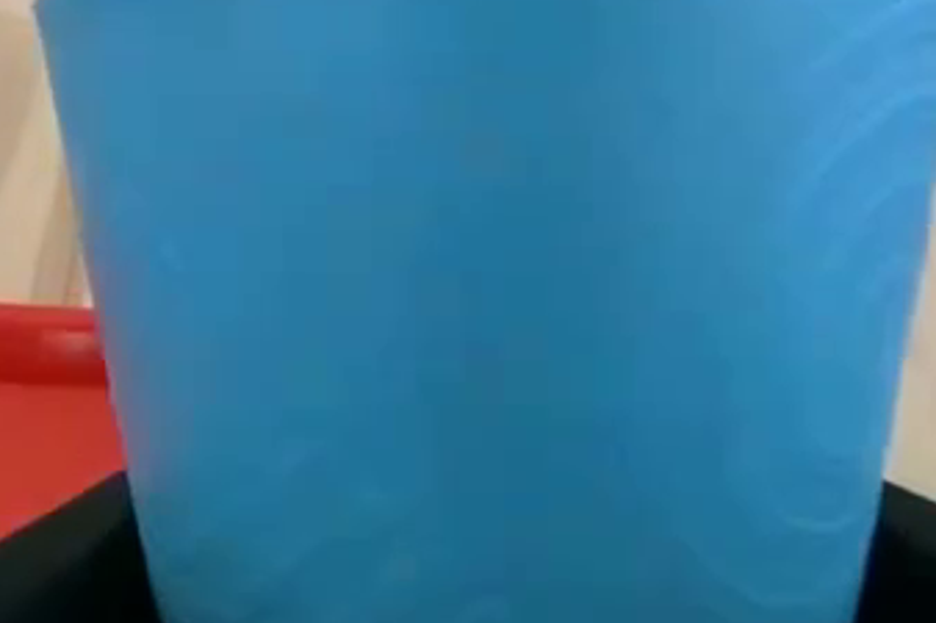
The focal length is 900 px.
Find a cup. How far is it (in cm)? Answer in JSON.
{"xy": [502, 159], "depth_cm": 5.2}
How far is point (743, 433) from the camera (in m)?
0.061
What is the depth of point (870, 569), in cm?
8.1
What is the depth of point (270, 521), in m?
0.066
